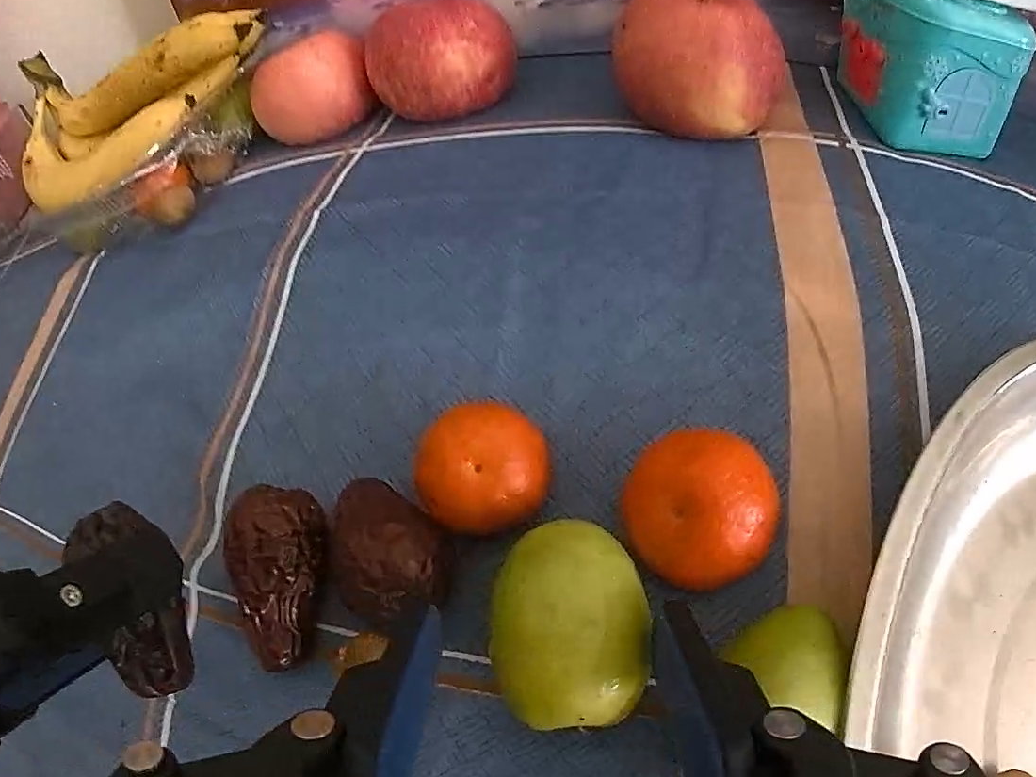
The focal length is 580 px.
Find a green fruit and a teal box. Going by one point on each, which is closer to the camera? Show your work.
Green fruit: pixel (572, 617), depth ≈ 12.0 cm
Teal box: pixel (932, 69), depth ≈ 15.4 cm
Comparison: 12.0 < 15.4
Closer: green fruit
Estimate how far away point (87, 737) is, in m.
0.157
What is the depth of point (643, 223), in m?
0.195
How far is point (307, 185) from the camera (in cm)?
24.8
